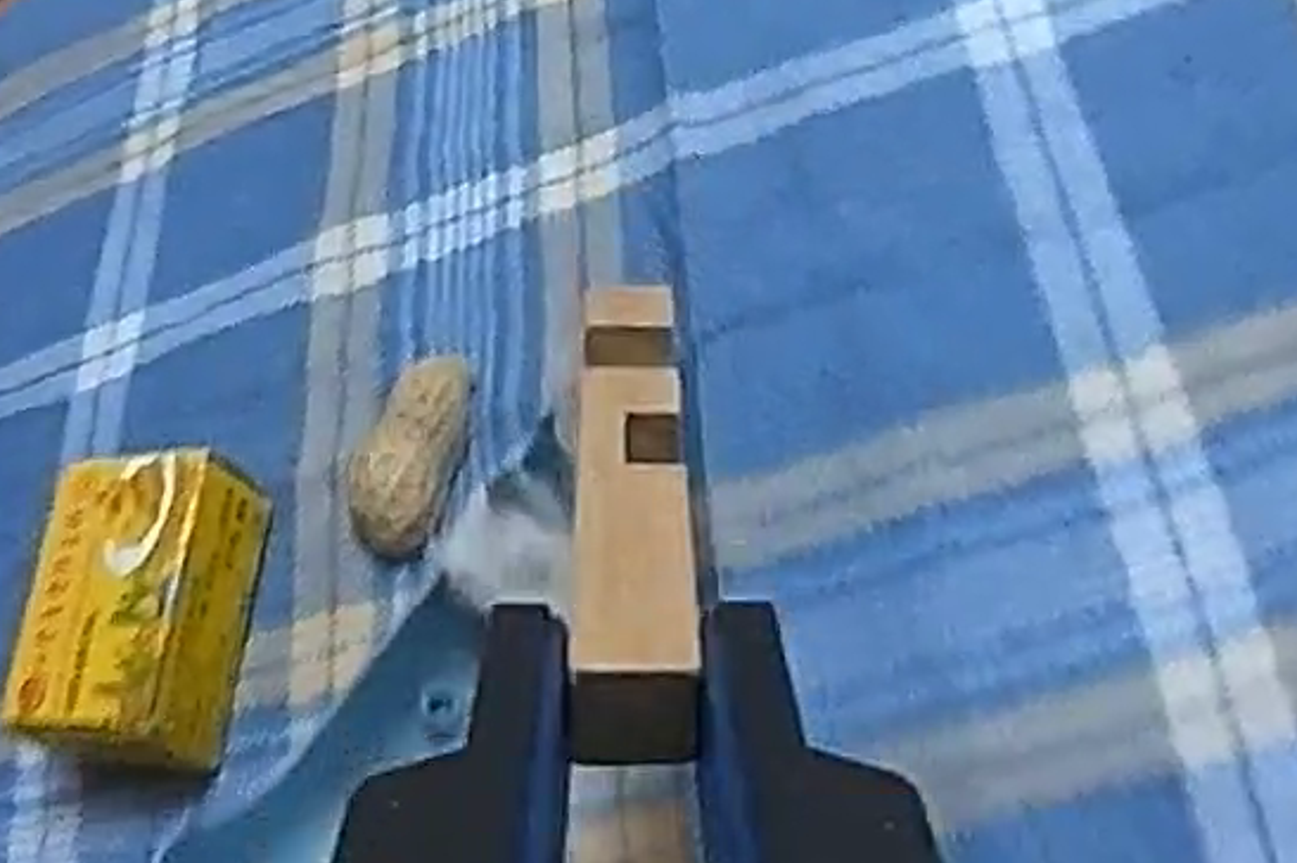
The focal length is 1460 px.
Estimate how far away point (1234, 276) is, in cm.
16.6
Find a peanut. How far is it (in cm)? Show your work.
Position in the image: (409, 456)
Endpoints: (369, 553), (446, 354)
Apparent span = sqrt((446 - 369)^2 + (553 - 354)^2) = 213 px
Actual span ≈ 2.9 cm
Depth = focal length * actual span / apparent span = 1460 * 2.9 / 213 = 19.9 cm
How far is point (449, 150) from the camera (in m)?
0.232
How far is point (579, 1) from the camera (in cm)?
24.3
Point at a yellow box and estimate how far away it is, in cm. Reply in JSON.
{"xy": [136, 615], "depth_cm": 17.6}
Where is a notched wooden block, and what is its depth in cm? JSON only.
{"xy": [629, 520], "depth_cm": 13.2}
